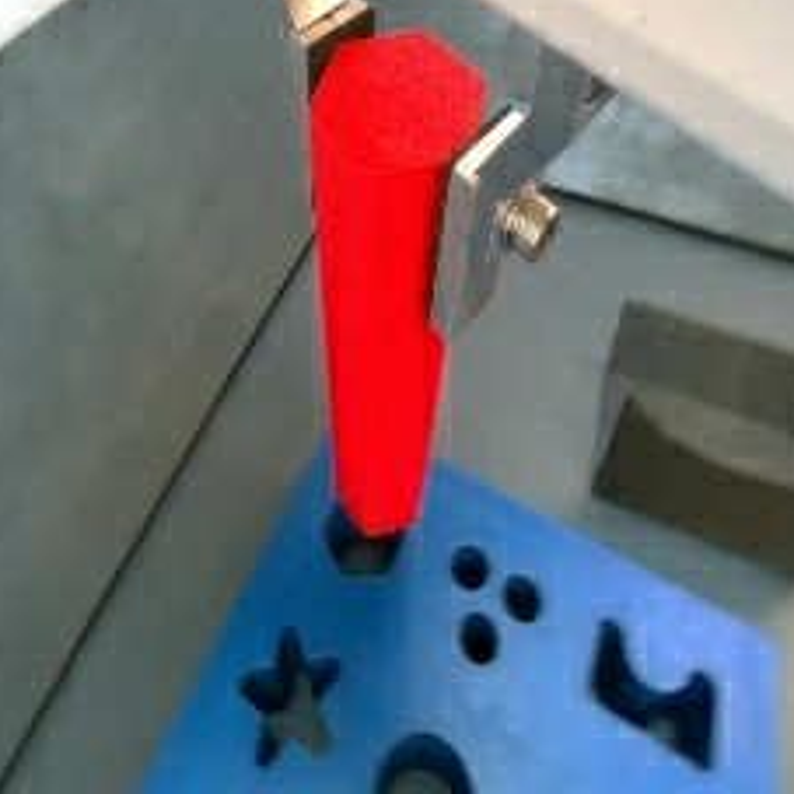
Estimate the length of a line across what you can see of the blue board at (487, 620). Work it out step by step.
True size ≈ 23.4 cm
Endpoints: (229, 620), (732, 620)
Size in pixels = 732 - 229 = 503 px
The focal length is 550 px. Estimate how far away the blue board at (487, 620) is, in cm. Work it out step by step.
Depth = focal length * true size / size in pixels = 550 * 23.4 / 503 = 25.6 cm
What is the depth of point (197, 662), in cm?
29.8
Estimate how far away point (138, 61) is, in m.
0.384
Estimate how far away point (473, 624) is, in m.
0.260
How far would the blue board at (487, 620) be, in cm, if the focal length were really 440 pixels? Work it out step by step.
Depth = focal length * true size / size in pixels = 440 * 23.4 / 503 = 20.5 cm
